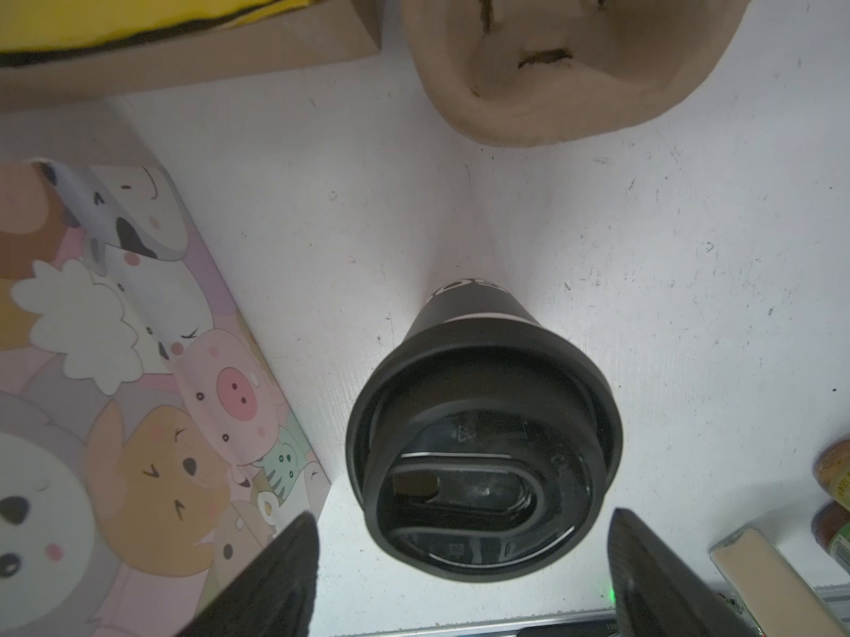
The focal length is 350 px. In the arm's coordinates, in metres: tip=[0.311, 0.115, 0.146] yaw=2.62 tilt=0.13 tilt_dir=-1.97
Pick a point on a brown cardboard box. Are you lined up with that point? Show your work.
Brown cardboard box: pixel (334, 32)
Where the gripper would land: (446, 344)
Error right in the picture ≈ -0.044 m
Error up in the picture ≈ 0.136 m
Picture right, in the arm's axes = (cos(yaw), sin(yaw)) = (cos(2.62), sin(2.62)) = (-0.867, 0.498)
Picture up, in the arm's axes = (-sin(yaw), cos(yaw)) = (-0.498, -0.867)
Move = error right * picture right + error up * picture up = -0.044 * (-0.867, 0.498) + 0.136 * (-0.498, -0.867) = (-0.030, -0.140) m
Goal = tip + move = (0.311, 0.115) + (-0.030, -0.140) = (0.281, -0.025) m
Length of the move = sqrt((-0.030)^2 + (-0.140)^2) = 0.143 m
Lined up (within 0.02 m)? 0.143 >= 0.02, so no
